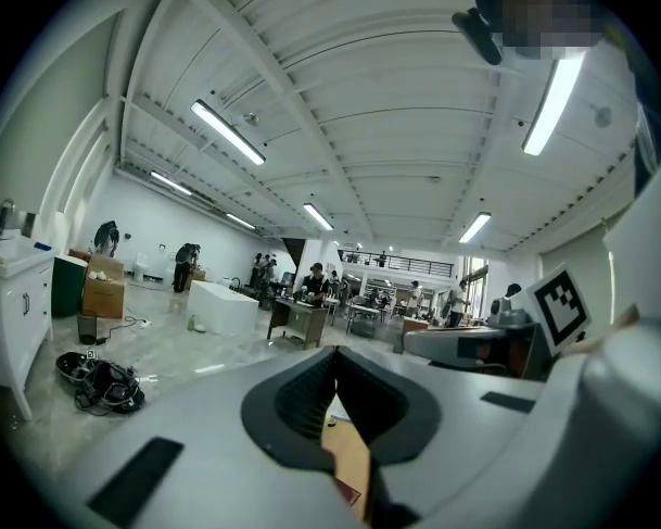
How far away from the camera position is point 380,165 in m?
1.990

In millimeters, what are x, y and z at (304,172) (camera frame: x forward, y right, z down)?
(2506, -437, -1547)

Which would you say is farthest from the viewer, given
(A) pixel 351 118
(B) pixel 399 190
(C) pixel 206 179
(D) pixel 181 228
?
(D) pixel 181 228

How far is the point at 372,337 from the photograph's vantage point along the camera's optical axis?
3.906m

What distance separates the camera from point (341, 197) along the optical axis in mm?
3006

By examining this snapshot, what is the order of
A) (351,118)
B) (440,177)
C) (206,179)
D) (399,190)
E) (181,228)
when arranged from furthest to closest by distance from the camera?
(181,228), (206,179), (399,190), (440,177), (351,118)

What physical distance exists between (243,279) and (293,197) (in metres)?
3.460

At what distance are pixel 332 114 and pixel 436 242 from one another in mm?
3645

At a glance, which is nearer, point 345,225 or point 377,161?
point 377,161

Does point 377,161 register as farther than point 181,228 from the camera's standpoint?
No

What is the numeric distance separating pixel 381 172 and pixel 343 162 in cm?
56.0

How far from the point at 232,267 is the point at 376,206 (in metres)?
4.706

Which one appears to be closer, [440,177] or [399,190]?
[440,177]

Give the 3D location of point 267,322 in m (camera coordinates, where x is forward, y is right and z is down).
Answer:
(3.440, -1.425, 1.300)

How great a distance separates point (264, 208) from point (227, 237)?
1716 mm

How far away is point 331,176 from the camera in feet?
8.085

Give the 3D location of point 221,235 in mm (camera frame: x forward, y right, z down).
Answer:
(4619, -3456, -942)

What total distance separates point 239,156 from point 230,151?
0.585 feet

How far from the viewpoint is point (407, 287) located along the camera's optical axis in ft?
17.018

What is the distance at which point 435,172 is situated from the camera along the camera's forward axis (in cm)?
176.3

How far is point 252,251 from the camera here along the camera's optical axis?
5.339 meters

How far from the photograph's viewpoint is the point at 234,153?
2.235 meters

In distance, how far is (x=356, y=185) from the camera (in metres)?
2.559
